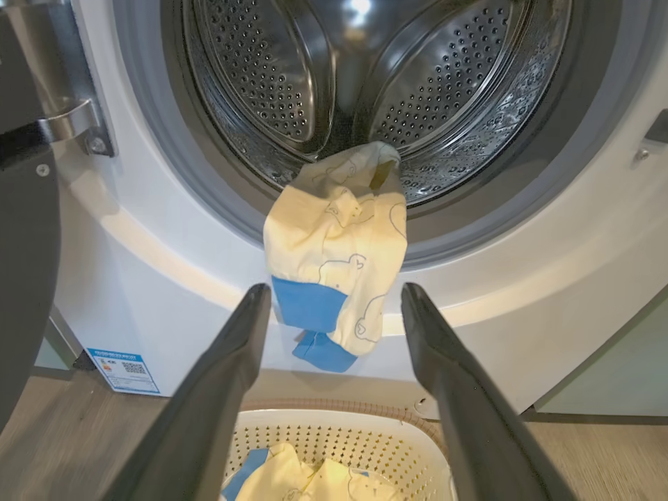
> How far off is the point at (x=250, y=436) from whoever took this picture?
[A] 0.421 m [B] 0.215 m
A
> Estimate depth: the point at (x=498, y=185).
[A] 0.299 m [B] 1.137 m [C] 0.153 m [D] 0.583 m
A
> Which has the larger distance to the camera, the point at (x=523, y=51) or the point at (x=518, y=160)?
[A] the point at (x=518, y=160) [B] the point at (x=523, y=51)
B
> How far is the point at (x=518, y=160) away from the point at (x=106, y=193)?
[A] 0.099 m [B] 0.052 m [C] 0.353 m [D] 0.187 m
C
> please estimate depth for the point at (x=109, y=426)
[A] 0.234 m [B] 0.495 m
B
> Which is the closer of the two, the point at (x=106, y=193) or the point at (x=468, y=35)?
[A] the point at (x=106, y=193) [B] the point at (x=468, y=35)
A
